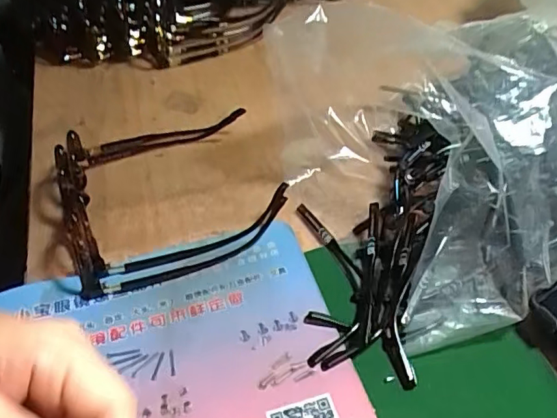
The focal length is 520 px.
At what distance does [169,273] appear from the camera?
366 mm

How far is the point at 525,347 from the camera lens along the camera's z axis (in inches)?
12.81

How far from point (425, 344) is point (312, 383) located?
7.7 cm

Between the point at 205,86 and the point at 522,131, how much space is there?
0.325m

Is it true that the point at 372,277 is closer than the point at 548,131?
No

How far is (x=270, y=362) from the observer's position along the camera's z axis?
12.65 inches

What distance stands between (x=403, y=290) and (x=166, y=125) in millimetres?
272

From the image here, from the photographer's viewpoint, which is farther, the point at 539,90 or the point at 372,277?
the point at 372,277

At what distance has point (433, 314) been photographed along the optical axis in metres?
0.336

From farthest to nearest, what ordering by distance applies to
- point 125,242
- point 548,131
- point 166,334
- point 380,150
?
point 380,150, point 125,242, point 166,334, point 548,131

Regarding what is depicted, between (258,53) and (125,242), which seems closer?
(125,242)

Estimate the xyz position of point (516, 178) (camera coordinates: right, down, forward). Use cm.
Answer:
(13.7, -1.8, 29.7)

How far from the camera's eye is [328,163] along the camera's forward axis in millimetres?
440

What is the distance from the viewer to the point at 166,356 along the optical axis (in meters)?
0.328

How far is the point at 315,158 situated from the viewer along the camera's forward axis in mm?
452

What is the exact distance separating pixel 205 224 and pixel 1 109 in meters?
0.595

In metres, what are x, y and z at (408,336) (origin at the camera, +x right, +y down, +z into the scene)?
(0.083, 0.081, 0.332)

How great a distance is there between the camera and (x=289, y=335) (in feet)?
1.104

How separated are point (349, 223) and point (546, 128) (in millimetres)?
154

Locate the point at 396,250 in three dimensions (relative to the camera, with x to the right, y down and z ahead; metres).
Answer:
(0.084, 0.029, 0.367)

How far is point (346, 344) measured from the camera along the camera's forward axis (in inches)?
12.82

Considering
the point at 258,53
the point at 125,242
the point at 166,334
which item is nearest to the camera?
the point at 166,334

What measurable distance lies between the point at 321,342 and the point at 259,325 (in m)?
0.041
